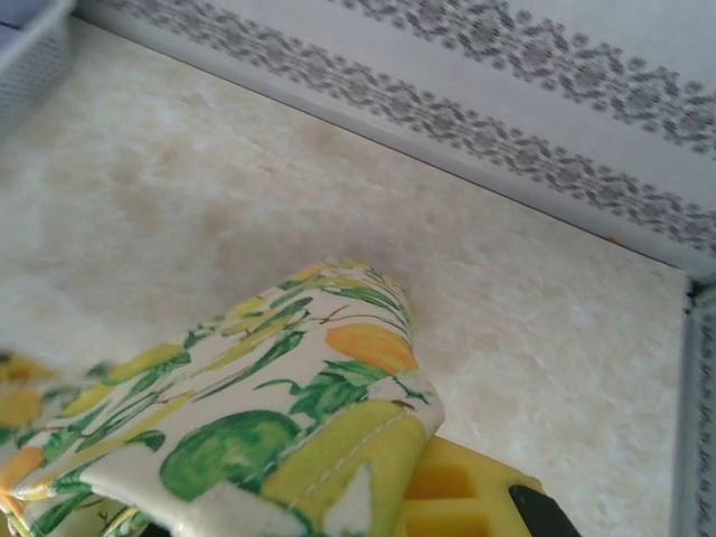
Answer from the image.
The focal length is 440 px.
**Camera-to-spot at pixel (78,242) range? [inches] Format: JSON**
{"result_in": 20.0}

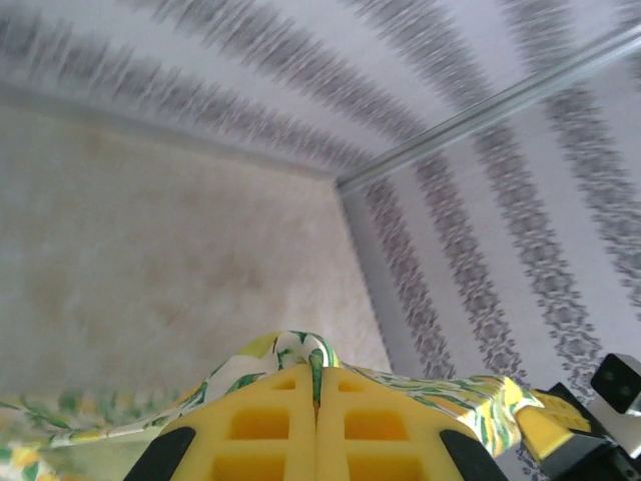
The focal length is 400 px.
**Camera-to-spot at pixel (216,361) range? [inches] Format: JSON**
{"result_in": 19.6}

